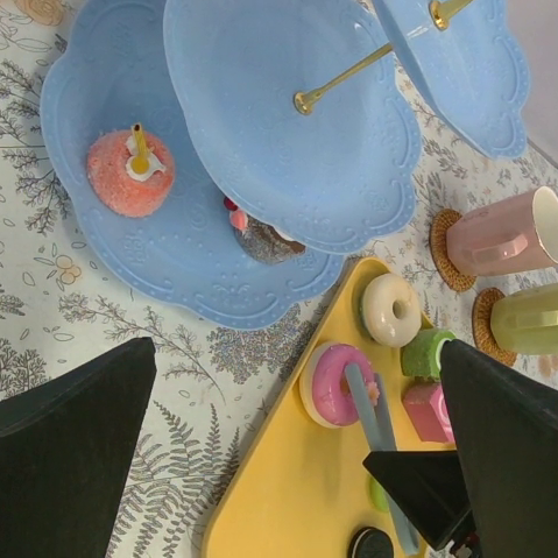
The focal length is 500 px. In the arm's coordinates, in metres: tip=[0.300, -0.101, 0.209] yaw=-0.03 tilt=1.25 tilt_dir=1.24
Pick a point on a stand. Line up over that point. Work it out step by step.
Stand: at (159, 232)
Going straight down, the gripper lands at: (78, 381)
Offset right in the image: about 0.039 m
Offset up in the image: about 0.102 m
Image right, in the arm's axes = (cos(yaw), sin(yaw)) = (cos(-0.03), sin(-0.03)) = (1.000, -0.030)
Image up, in the arm's axes = (-sin(yaw), cos(yaw)) = (0.030, 1.000)
Move = offset right * image right + offset up * image up = 0.039 * (1.000, -0.030) + 0.102 * (0.030, 1.000) = (0.042, 0.101) m
New position = tip + move = (0.300, -0.101) + (0.042, 0.101) = (0.342, 0.000) m
Length of the move = sqrt(0.042^2 + 0.101^2) = 0.109 m
Lined up already (within 0.02 m)? 0.109 >= 0.02, so no
